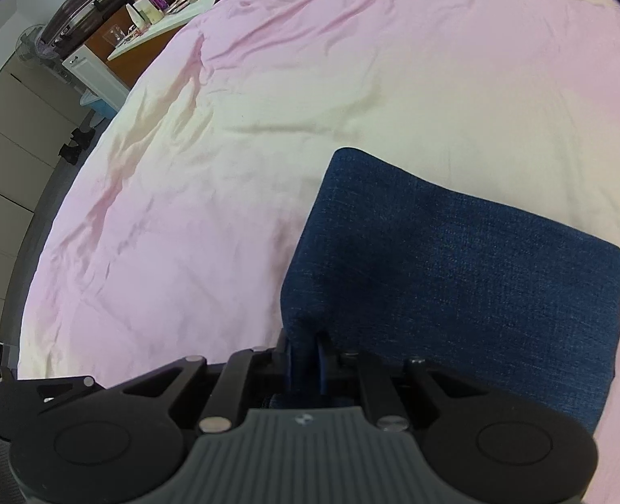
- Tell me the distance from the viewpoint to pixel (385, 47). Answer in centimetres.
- Roughly 29.5 centimetres from the viewpoint.
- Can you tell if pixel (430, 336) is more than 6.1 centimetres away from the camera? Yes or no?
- yes
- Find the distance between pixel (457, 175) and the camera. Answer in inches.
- It's roughly 9.0 inches from the lens.
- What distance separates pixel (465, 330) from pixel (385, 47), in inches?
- I get 12.9 inches.
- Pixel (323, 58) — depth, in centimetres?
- It's 32.2 centimetres away.
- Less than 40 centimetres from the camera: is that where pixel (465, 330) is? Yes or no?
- yes
